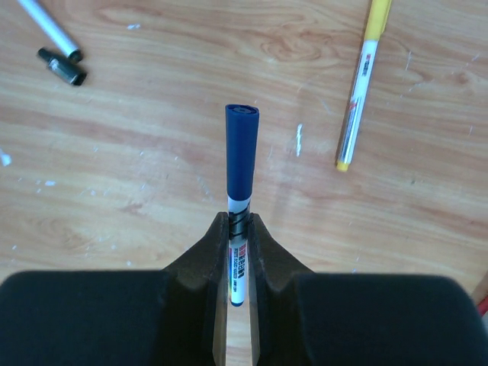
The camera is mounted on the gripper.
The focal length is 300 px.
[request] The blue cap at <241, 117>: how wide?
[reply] 1.0 cm.
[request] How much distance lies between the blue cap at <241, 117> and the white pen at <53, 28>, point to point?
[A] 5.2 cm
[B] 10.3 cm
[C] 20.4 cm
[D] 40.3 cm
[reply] [C] 20.4 cm
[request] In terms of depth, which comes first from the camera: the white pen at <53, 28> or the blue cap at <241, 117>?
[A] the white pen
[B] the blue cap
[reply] [B] the blue cap
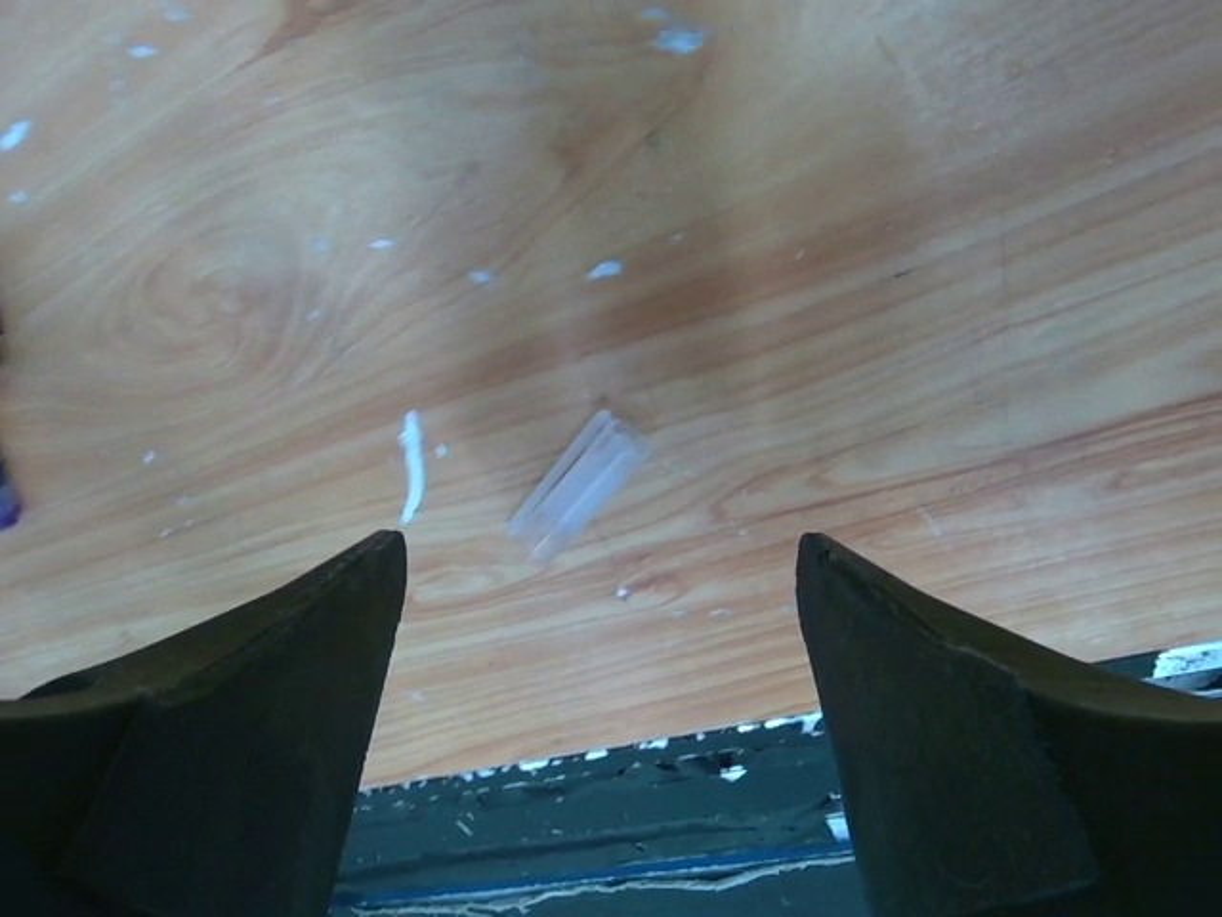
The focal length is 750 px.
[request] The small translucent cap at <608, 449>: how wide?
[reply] 1.5 cm.
